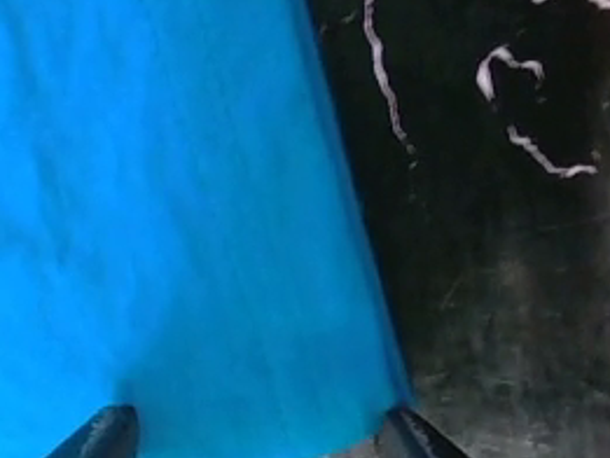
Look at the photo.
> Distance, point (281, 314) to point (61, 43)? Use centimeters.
approx. 5.1cm
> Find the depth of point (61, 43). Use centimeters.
approx. 12.8cm
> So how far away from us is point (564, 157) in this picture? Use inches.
approx. 5.2in
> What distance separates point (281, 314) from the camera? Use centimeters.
approx. 14.2cm
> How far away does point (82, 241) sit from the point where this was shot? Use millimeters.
approx. 138mm
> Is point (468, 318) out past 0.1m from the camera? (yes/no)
yes
